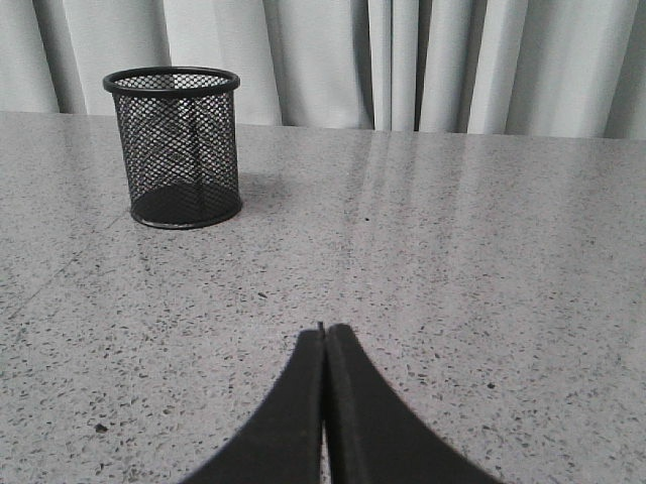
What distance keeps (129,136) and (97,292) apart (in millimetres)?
109

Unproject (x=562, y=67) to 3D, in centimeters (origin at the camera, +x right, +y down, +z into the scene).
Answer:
(27.3, -19.1, 57.7)

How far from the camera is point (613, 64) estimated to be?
54.5 centimetres

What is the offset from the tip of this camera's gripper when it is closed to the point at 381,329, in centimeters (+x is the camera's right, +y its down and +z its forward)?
(2.7, 1.8, 13.4)

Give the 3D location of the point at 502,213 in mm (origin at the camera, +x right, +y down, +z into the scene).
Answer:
(135, -14, 381)

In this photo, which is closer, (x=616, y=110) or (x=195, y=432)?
(x=195, y=432)

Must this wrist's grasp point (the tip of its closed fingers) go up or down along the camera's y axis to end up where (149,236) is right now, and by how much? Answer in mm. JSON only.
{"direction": "up", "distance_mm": 29}

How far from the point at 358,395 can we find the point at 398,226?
28.2 cm

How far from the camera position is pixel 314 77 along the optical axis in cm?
61.9

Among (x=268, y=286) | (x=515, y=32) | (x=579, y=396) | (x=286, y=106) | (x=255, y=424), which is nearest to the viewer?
(x=255, y=424)

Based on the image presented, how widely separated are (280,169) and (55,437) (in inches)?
12.23

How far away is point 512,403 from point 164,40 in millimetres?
581

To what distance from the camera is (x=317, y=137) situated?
1.818 feet

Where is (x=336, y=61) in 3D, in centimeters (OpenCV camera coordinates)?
(1.2, -20.8, 60.4)

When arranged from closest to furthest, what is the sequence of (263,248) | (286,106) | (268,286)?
(268,286) → (263,248) → (286,106)

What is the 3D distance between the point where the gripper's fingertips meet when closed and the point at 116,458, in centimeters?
11.2

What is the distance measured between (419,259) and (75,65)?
0.538 meters

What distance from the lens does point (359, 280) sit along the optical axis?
11.49 inches

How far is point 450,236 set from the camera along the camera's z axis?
34.5cm

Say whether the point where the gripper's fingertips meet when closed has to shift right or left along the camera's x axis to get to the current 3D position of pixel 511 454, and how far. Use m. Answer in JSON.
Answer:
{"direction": "right", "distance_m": 0.068}

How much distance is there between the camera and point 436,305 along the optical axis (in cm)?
27.1

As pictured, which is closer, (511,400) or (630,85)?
(511,400)

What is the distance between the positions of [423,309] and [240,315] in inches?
3.86

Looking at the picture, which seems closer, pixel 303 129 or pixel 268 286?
pixel 268 286

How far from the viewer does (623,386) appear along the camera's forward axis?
0.717ft

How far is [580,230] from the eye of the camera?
1.176 feet

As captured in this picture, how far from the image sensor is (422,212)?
381 millimetres
